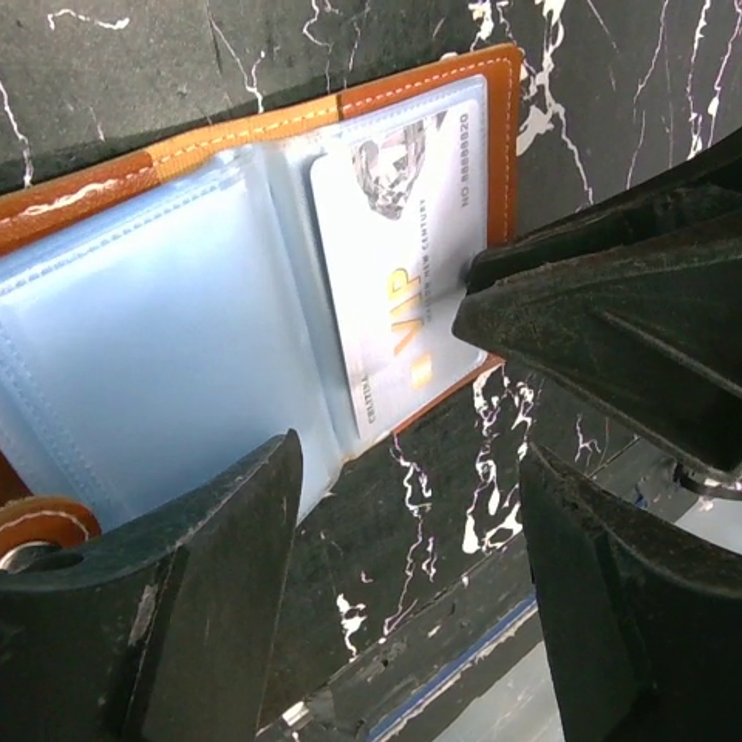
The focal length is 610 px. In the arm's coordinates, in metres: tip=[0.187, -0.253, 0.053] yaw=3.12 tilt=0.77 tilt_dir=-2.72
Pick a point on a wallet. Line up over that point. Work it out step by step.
Wallet: at (31, 387)
Going straight down, the gripper lands at: (342, 402)
Offset right in the picture ≈ -0.068 m
Offset up in the picture ≈ 0.034 m
Picture right, in the arm's axes = (cos(yaw), sin(yaw)) = (cos(3.12), sin(3.12)) = (-1.000, 0.022)
Picture up, in the arm's axes = (-sin(yaw), cos(yaw)) = (-0.022, -1.000)
Move = offset right * picture right + offset up * picture up = -0.068 * (-1.000, 0.022) + 0.034 * (-0.022, -1.000) = (0.067, -0.035) m
Goal = tip + move = (0.187, -0.253) + (0.067, -0.035) = (0.254, -0.288) m
Distance to move = sqrt(0.067^2 + (-0.035)^2) = 0.076 m
Already lined up (within 0.02 m)? 0.076 >= 0.02, so no
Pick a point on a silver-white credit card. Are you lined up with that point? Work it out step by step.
Silver-white credit card: at (399, 194)
Going straight down, the gripper lands at: (342, 402)
Offset right in the picture ≈ 0.021 m
Offset up in the picture ≈ 0.052 m
Picture right, in the arm's axes = (cos(yaw), sin(yaw)) = (cos(3.12), sin(3.12)) = (-1.000, 0.022)
Picture up, in the arm's axes = (-sin(yaw), cos(yaw)) = (-0.022, -1.000)
Move = offset right * picture right + offset up * picture up = 0.021 * (-1.000, 0.022) + 0.052 * (-0.022, -1.000) = (-0.022, -0.052) m
Goal = tip + move = (0.187, -0.253) + (-0.022, -0.052) = (0.165, -0.305) m
Distance to move = sqrt((-0.022)^2 + (-0.052)^2) = 0.056 m
Lined up (within 0.02 m)? 0.056 >= 0.02, so no
